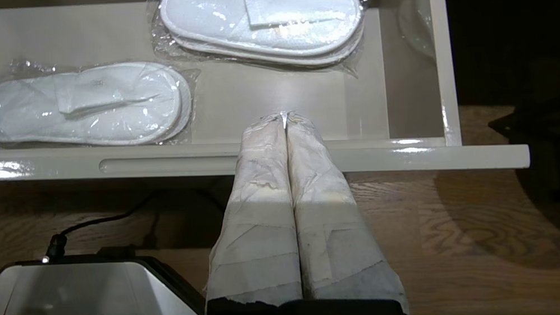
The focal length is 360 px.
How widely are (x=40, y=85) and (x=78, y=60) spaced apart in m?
0.07

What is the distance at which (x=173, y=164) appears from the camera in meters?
0.28

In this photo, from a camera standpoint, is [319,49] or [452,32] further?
[452,32]

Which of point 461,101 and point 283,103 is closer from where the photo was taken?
point 283,103

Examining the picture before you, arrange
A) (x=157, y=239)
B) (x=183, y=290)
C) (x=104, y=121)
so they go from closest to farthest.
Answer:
(x=104, y=121) < (x=183, y=290) < (x=157, y=239)

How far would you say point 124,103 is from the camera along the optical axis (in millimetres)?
445

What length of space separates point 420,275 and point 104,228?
74.4cm

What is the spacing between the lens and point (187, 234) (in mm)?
845

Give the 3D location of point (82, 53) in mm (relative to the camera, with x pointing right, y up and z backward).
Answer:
(-285, 150, -494)

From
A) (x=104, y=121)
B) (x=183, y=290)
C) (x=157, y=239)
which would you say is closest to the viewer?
(x=104, y=121)

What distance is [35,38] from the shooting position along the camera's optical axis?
0.49 metres

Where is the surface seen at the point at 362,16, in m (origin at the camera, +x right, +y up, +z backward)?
(0.104, 0.182, -0.470)

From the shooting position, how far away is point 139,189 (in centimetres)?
85.7

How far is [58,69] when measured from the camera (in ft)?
1.59

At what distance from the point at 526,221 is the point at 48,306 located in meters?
1.01

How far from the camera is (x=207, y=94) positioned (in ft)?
1.62

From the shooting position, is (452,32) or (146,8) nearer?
(146,8)

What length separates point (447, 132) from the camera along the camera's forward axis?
35.5 cm

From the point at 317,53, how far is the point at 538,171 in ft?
2.40

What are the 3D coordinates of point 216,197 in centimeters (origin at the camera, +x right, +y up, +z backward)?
(-15.4, -9.5, -85.8)

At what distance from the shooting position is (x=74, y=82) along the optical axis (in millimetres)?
450

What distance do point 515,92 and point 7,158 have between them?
1037 mm

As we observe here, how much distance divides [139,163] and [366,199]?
682 mm
